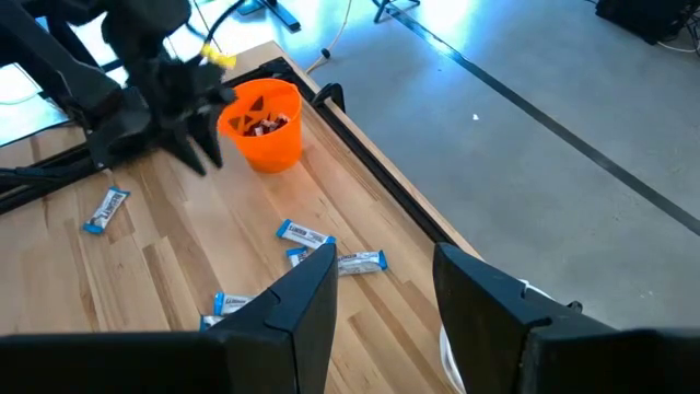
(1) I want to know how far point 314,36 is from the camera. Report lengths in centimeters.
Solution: 243.1 centimeters.
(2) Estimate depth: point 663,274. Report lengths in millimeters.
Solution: 1406 millimeters.
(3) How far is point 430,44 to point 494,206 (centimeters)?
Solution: 126.9 centimeters.
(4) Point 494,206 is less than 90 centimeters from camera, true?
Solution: No.
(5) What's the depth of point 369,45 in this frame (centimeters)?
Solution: 234.5 centimeters.
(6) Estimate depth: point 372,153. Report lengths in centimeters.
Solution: 68.0 centimeters.
